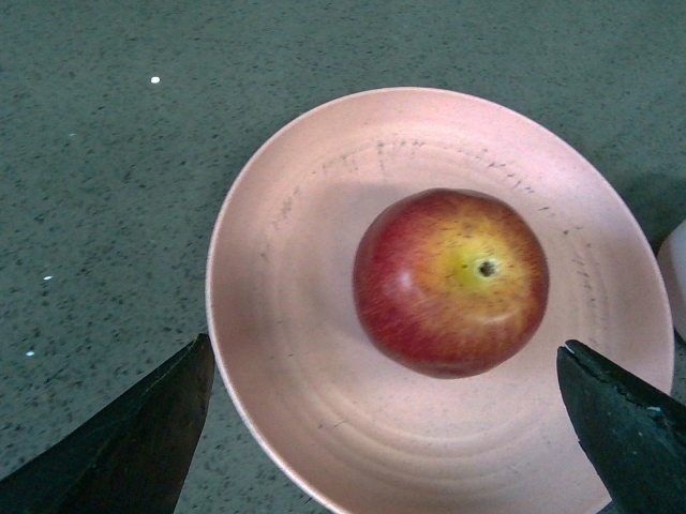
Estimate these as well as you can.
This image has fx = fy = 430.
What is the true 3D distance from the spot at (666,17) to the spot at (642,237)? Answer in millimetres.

Approx. 265 millimetres

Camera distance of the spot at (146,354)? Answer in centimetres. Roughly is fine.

Approx. 19 centimetres

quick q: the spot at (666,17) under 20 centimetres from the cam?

No

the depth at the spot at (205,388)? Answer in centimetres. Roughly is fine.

Approx. 10 centimetres

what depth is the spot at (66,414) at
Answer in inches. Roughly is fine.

Approx. 7 inches

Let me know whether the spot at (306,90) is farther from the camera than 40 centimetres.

No

